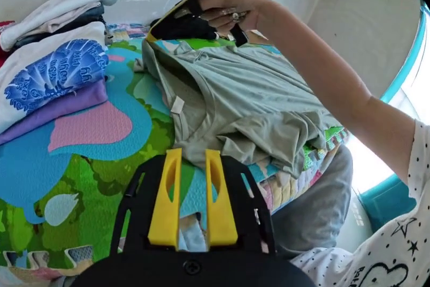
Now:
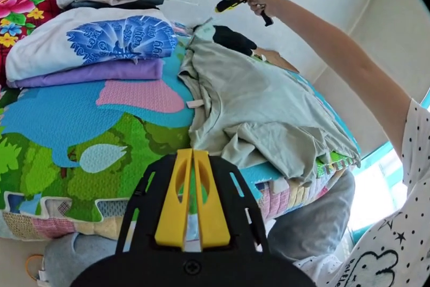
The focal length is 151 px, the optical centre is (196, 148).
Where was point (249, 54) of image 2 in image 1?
[214, 38]
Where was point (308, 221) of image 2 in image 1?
[306, 208]
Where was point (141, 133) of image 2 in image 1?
[89, 175]
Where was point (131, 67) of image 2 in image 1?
[71, 100]
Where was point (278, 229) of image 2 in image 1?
[276, 220]
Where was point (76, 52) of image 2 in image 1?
[16, 107]
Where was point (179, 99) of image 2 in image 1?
[127, 120]
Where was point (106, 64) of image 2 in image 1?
[47, 106]
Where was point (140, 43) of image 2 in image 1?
[67, 77]
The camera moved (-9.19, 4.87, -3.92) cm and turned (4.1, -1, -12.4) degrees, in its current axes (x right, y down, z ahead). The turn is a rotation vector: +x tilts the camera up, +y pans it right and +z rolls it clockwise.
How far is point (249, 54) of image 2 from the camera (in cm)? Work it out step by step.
Match in image 1: (214, 38)
Lens distortion: too large to triangulate
Depth by eye ≈ 78.3 cm
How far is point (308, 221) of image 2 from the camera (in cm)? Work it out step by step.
Match in image 1: (306, 208)
Lens distortion: too large to triangulate
Depth by eye ≈ 45.5 cm
